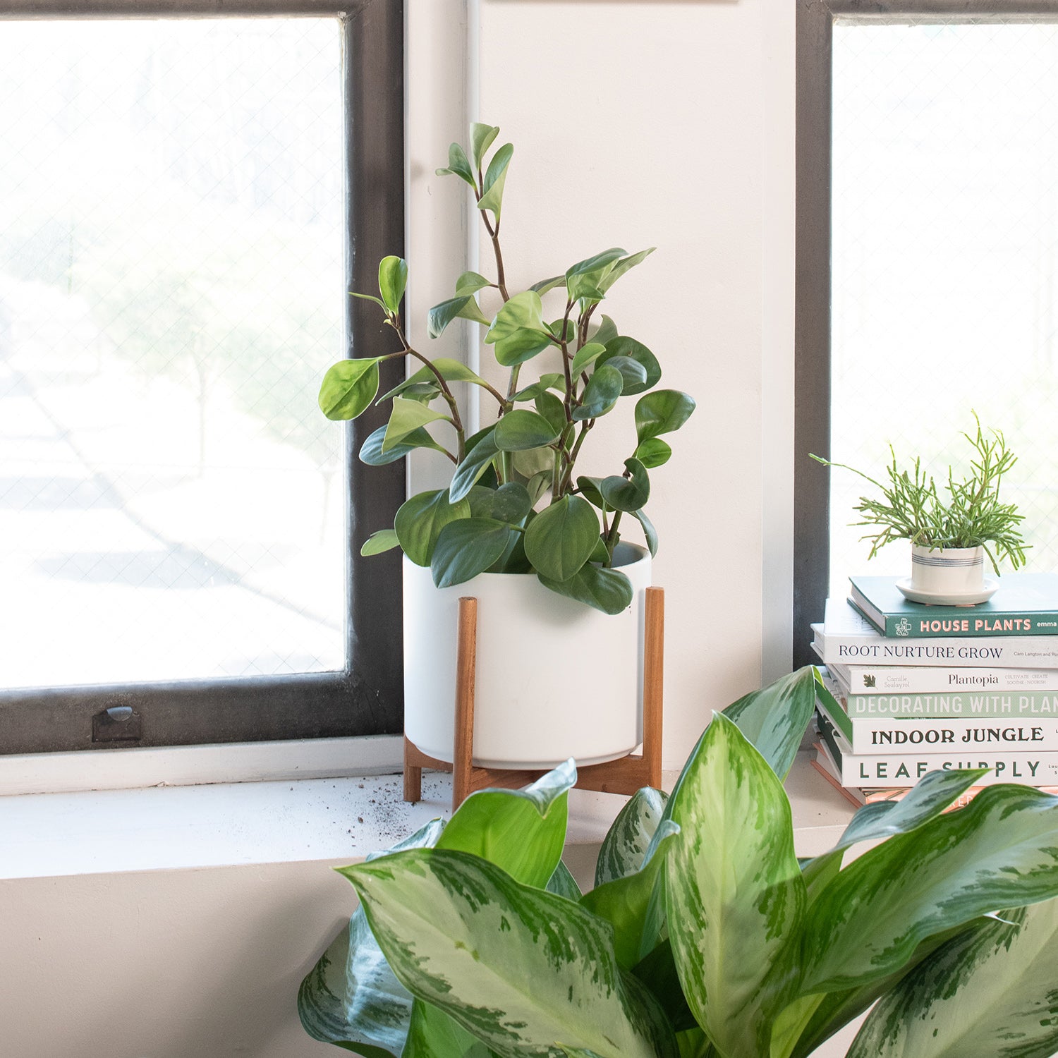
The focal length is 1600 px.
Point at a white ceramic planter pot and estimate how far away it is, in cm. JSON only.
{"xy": [527, 669], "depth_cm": 160.1}
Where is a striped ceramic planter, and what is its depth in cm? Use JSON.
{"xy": [948, 569], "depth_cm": 176.0}
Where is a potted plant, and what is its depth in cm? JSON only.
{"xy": [520, 499], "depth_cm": 158.5}
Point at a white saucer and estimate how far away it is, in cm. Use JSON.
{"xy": [947, 596], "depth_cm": 176.0}
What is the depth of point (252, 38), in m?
1.847
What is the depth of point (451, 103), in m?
1.837
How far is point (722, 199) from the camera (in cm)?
179.8
